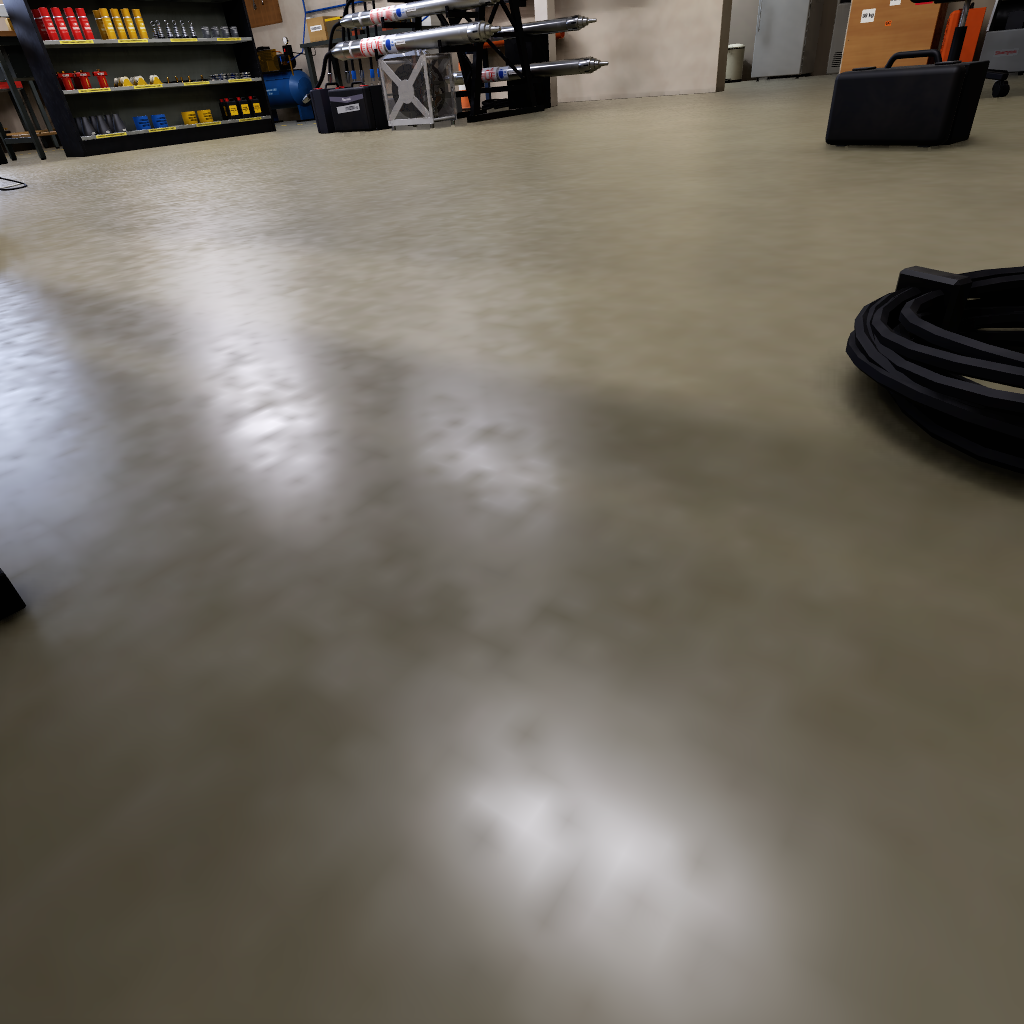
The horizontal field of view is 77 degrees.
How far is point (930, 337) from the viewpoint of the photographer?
0.500m

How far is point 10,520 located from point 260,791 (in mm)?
389

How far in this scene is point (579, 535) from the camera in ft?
1.465

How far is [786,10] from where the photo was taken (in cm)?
701.8

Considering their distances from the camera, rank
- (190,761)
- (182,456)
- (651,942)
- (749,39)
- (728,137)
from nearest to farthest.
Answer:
(651,942) → (190,761) → (182,456) → (728,137) → (749,39)

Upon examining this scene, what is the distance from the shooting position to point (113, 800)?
30.3 centimetres

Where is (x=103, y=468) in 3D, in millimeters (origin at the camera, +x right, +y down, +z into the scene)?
(-375, -40, 589)

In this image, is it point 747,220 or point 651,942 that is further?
point 747,220

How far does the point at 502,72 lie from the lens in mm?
5612

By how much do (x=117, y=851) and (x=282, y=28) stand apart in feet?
35.768

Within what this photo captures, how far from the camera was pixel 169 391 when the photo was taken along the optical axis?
2.417ft

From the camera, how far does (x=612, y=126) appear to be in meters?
3.536

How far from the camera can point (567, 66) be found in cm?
527.5

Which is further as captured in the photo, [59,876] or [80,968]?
[59,876]

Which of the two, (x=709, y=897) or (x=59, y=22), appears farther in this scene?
(x=59, y=22)

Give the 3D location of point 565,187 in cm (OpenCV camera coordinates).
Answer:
(15.0, -91.2, 180.1)

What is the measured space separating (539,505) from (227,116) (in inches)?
295.68

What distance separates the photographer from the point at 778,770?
0.289 m

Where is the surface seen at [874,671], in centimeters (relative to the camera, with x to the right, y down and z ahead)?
(18.7, 8.2, 33.0)

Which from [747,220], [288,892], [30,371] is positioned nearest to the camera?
[288,892]

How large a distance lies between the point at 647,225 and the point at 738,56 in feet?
27.907

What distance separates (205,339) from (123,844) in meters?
0.763

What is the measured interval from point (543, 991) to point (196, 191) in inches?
114.63
